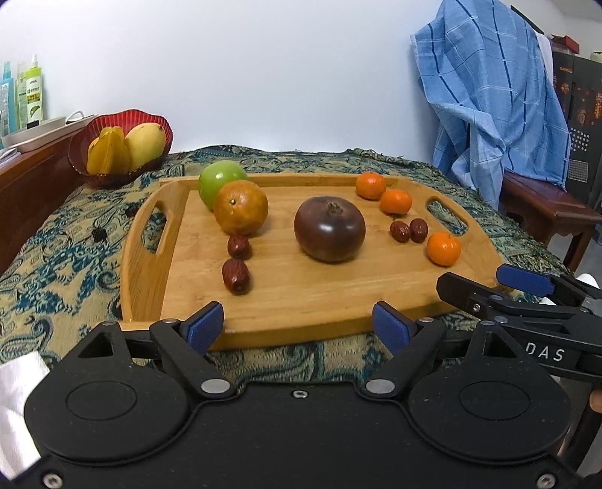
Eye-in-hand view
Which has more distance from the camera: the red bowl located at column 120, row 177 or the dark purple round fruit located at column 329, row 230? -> The red bowl, I'd say.
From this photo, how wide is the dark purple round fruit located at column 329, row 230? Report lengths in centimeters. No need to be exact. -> Around 6 cm across.
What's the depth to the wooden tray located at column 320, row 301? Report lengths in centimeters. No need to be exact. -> The wooden tray located at column 320, row 301 sits about 22 cm away.
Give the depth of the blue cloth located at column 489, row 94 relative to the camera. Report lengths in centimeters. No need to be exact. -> I'd estimate 55 cm.
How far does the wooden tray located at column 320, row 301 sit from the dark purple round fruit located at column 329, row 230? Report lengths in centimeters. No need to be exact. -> Straight line: 6 cm.
